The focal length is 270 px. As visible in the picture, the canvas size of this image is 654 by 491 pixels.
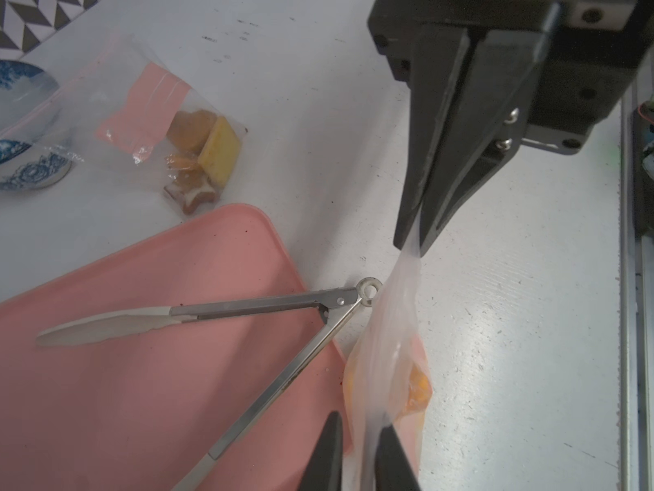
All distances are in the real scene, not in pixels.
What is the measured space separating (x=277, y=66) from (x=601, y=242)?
0.413 m

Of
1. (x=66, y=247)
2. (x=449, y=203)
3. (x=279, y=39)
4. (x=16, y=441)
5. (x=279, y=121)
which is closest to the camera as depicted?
(x=449, y=203)

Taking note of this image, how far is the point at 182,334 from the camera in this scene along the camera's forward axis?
220 millimetres

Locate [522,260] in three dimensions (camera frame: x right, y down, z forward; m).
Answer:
(0.193, 0.014, 0.260)

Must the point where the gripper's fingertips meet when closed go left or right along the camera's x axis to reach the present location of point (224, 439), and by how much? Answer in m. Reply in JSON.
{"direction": "left", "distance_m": 0.078}

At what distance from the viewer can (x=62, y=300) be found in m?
0.231

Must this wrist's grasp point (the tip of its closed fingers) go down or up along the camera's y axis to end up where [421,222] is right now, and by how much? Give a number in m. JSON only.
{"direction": "up", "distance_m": 0.064}

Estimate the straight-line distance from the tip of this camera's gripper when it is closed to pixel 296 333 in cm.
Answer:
13.2

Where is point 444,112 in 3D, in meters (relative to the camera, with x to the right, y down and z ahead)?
(0.046, -0.048, 0.106)

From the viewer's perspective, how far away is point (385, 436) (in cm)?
7.6

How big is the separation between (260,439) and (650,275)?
39.3 centimetres

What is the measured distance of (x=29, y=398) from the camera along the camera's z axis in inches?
7.95

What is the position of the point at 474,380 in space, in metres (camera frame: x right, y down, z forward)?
(0.121, 0.104, 0.215)

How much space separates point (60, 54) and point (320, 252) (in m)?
0.408

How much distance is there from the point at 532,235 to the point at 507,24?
24.2cm

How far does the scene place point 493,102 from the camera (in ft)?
0.315

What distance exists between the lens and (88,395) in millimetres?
203

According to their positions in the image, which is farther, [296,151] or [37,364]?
[296,151]

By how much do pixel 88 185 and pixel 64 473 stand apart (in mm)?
221

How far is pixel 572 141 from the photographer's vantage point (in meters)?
0.127

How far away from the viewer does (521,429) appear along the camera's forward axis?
0.662 feet

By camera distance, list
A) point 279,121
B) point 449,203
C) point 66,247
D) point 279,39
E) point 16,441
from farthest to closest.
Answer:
point 279,39 → point 279,121 → point 66,247 → point 16,441 → point 449,203

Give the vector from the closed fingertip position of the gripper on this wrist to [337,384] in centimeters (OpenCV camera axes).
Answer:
(0.3, 4.6, 11.5)

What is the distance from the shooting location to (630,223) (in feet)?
0.922

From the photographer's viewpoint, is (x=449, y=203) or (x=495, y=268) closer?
(x=449, y=203)

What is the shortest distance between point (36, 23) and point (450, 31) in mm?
538

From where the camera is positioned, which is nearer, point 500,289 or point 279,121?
point 500,289
